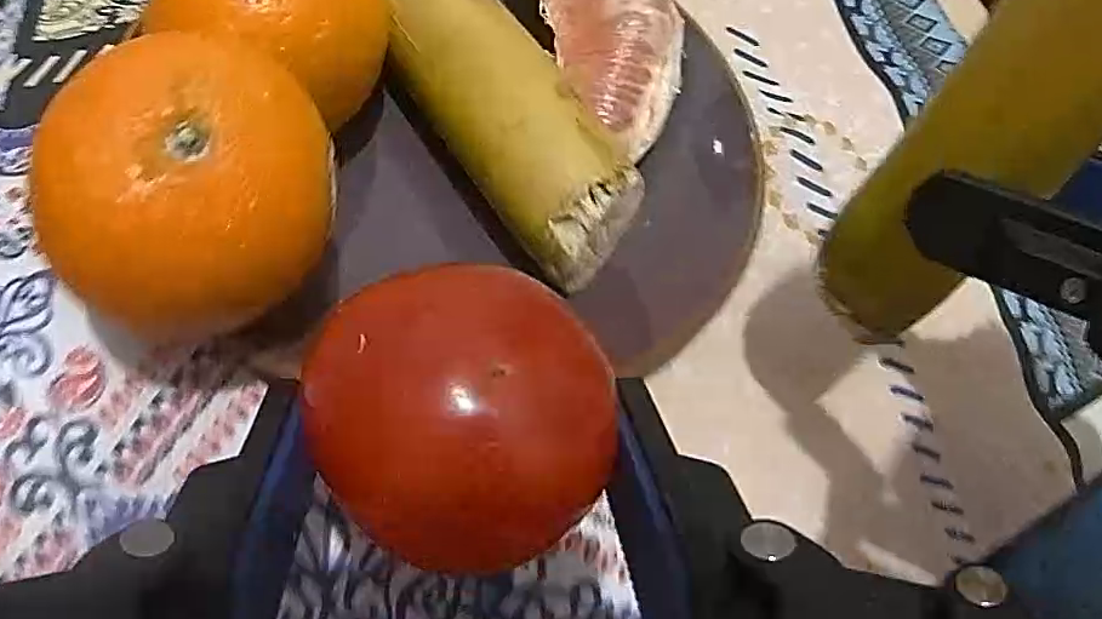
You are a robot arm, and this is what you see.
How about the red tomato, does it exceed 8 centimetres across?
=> No.
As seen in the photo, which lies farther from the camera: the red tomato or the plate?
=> plate
